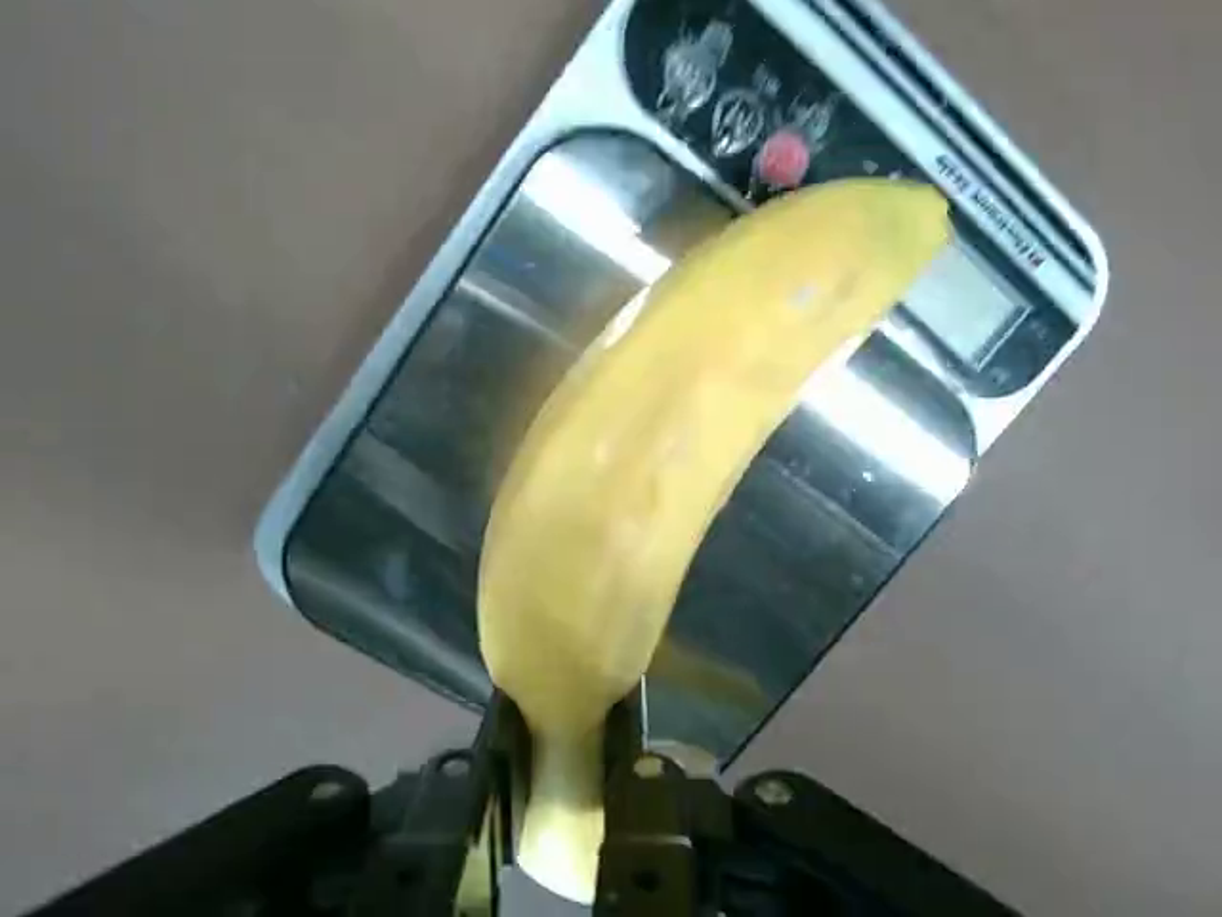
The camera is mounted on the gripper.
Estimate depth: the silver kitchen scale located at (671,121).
Close to 16.7 cm.
